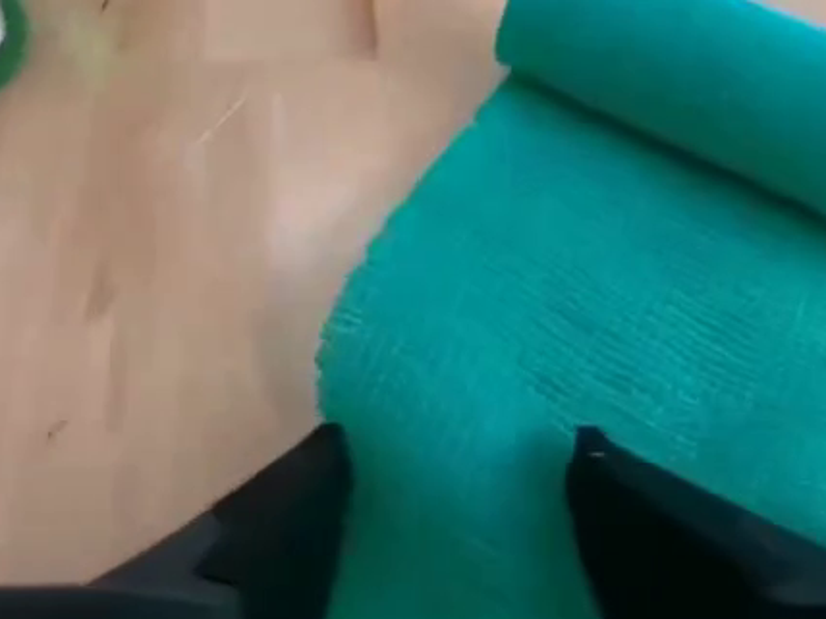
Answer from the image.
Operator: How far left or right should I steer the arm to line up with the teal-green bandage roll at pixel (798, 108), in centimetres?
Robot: Something like 5.5 cm to the right.
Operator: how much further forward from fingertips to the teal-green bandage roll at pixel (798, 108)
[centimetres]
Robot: The teal-green bandage roll at pixel (798, 108): 1.4 cm.
